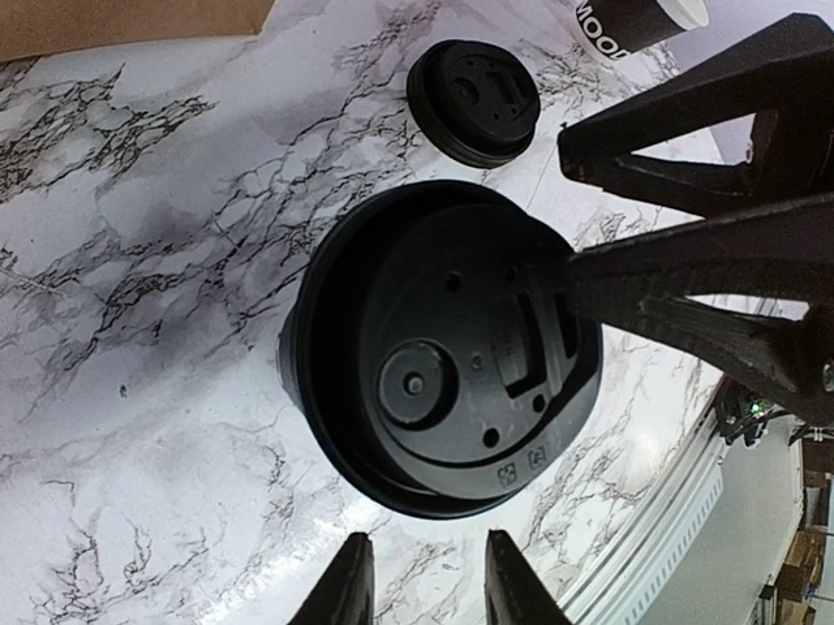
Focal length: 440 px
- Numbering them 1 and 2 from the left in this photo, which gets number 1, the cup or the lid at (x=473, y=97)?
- The lid
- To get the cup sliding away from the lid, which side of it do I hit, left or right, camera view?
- Left
